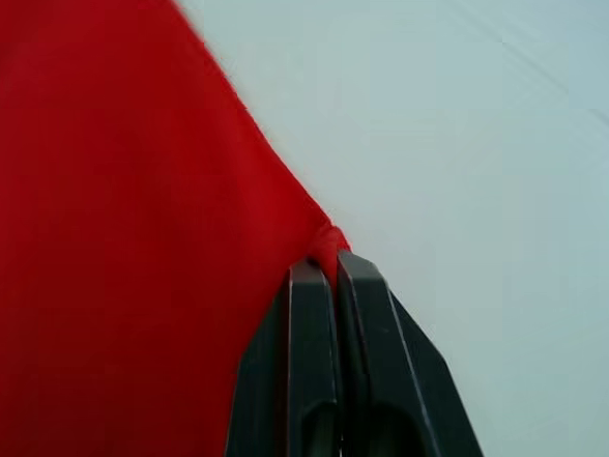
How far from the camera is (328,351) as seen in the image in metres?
0.061

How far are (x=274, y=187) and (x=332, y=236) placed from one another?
2.4cm

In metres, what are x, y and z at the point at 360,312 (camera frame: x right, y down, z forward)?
(0.009, 0.014, 0.066)

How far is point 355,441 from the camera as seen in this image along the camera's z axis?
0.061 meters

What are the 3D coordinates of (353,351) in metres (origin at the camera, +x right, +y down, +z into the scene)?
(0.008, 0.019, 0.063)

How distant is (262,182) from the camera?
0.114 metres

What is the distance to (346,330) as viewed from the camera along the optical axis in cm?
6.7

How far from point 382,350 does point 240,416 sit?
22mm

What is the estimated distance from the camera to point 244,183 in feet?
0.367

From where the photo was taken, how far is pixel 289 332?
0.063m

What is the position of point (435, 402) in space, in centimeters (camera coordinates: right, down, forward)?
(1.8, 2.4, 5.6)

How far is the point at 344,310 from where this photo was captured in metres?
0.070

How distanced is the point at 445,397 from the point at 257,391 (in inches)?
1.05

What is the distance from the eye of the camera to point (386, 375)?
58mm

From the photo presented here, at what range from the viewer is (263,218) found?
0.351 feet
